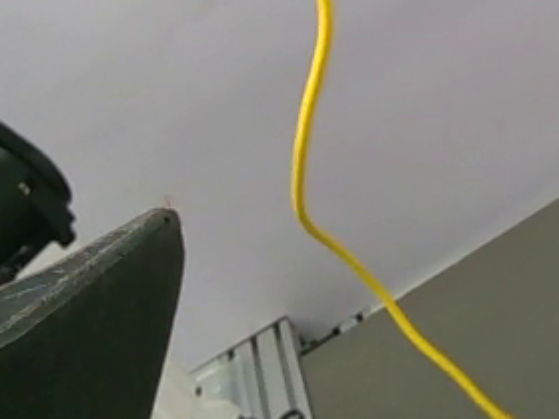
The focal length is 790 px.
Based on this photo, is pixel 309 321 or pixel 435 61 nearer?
pixel 435 61

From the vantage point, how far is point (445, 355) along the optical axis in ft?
2.46

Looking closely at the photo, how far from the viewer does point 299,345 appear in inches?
36.21

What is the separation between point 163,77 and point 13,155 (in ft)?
1.01

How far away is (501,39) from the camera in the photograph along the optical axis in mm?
817

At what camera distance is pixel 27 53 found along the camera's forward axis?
30.36 inches

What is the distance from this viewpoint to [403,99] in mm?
835

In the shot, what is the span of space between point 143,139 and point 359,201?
24.2 centimetres

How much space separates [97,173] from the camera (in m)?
0.83

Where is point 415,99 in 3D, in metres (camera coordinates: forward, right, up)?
(0.836, 0.147, 0.119)

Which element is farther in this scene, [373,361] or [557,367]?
[373,361]

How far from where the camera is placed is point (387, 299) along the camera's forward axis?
2.768 feet

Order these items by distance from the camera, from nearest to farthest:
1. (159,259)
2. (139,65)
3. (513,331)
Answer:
(159,259), (513,331), (139,65)

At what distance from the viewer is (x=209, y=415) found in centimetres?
58.1

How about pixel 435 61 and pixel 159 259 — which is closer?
pixel 159 259

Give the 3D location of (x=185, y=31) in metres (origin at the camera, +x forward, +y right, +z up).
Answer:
(0.777, -0.091, 0.174)

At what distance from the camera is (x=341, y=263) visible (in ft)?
3.01

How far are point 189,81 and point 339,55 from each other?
153 millimetres

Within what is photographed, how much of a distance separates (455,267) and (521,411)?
0.22 metres

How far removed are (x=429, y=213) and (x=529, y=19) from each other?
9.80 inches

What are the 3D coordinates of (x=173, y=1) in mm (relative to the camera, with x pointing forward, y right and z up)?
(763, -101, 200)

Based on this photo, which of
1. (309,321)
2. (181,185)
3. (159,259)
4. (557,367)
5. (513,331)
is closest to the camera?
(159,259)

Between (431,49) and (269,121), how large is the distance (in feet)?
0.62
